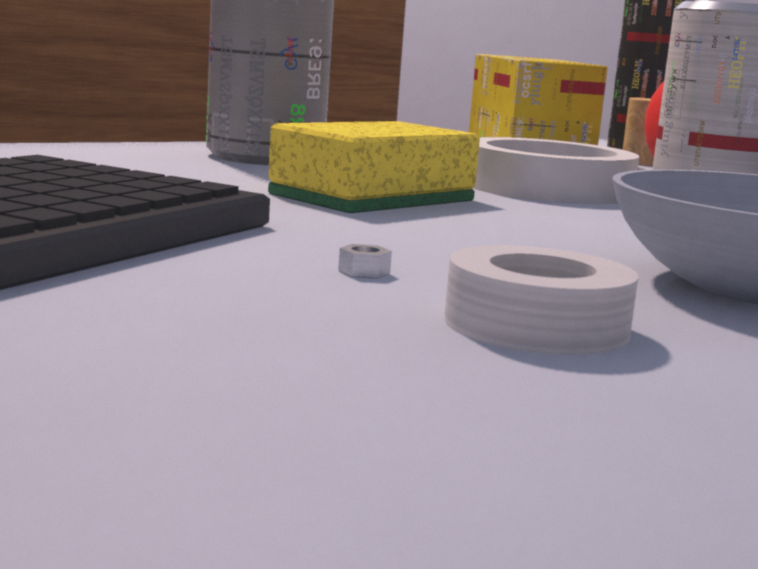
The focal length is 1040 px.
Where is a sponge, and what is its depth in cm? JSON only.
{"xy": [371, 164], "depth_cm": 48.6}
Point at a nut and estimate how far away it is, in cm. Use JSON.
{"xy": [365, 261], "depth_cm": 36.1}
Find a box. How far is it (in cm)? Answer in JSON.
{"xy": [537, 98], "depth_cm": 74.1}
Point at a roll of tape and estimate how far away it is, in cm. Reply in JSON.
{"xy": [551, 170], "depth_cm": 56.0}
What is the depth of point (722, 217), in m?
0.336
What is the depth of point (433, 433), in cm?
22.6
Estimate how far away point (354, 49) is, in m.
1.154
